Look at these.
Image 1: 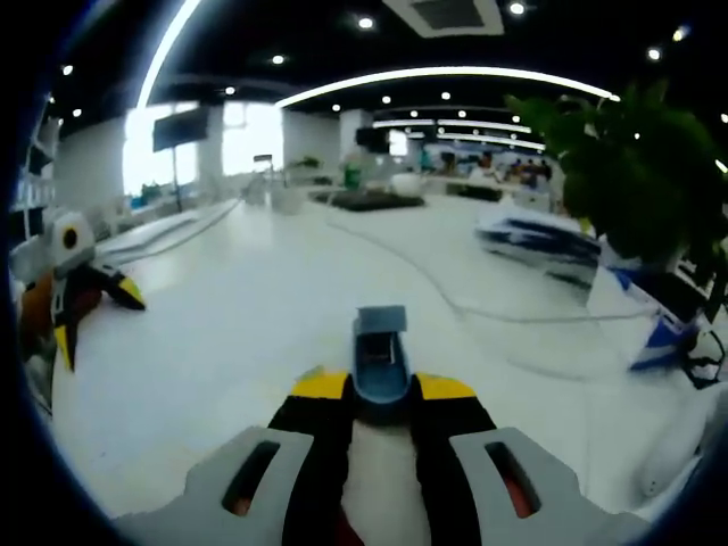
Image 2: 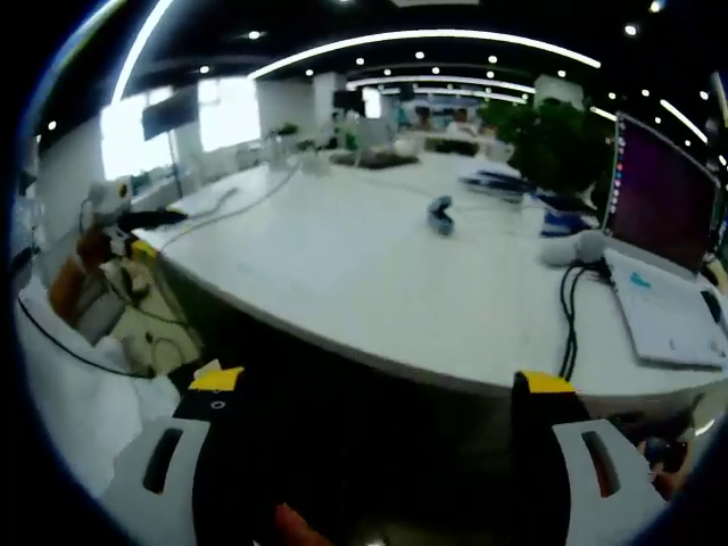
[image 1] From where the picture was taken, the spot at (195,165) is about 311 cm away.
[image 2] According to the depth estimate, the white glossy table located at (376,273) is 29 cm from the camera.
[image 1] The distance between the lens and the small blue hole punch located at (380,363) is 11 cm.
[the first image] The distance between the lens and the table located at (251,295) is 21 cm.
